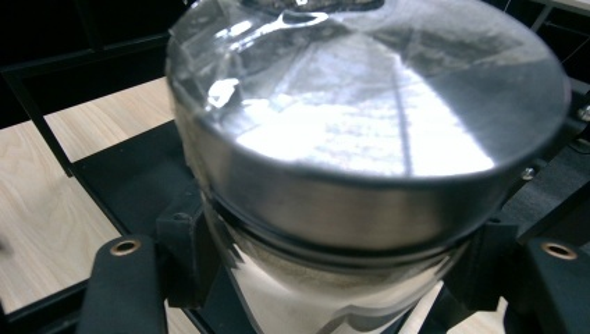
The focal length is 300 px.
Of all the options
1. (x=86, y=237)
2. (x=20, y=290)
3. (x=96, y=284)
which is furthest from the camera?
(x=86, y=237)

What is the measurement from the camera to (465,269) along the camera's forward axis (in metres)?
0.076

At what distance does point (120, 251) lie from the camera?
6.6cm

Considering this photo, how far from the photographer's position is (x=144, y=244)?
0.067m

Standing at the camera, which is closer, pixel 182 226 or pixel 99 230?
pixel 182 226

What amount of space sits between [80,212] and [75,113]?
18.6cm

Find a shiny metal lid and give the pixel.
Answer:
(362, 139)

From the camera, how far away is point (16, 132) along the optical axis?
388 mm

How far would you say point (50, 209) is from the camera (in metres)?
0.317

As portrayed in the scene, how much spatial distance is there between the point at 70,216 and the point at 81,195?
2.8 cm

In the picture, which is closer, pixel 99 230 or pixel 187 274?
pixel 187 274

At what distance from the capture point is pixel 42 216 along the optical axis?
1.018 feet

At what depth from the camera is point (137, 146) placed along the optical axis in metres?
0.380

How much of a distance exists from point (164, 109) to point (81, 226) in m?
0.213

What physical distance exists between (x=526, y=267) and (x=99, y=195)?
36.8 centimetres

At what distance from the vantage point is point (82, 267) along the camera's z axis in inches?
10.99

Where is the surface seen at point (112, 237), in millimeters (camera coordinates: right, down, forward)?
(-184, 70, 304)

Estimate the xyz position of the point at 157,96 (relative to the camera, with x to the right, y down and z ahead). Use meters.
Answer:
(-0.216, -0.113, 0.478)
